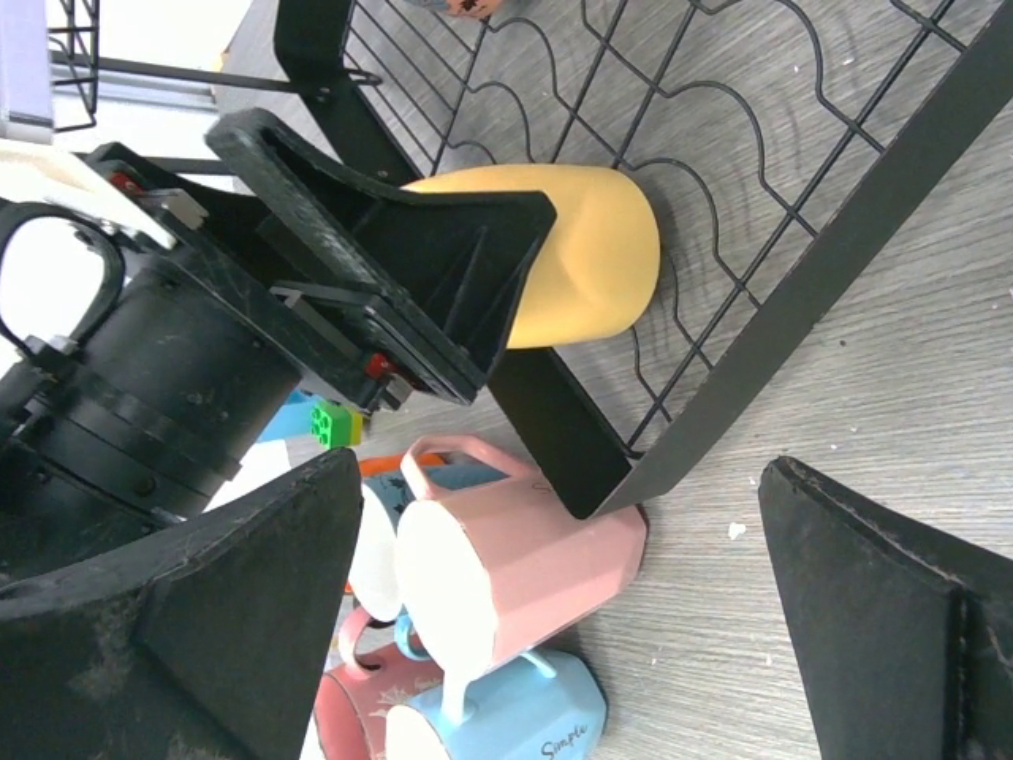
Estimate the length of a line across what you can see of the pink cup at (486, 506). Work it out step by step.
Actual span: about 11.6 cm
Edge pixels: (445, 436), (559, 630)
Apparent span = sqrt((559 - 445)^2 + (630 - 436)^2) = 225 px
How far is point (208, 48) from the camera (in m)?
0.75
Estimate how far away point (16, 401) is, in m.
0.18
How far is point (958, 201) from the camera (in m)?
0.24
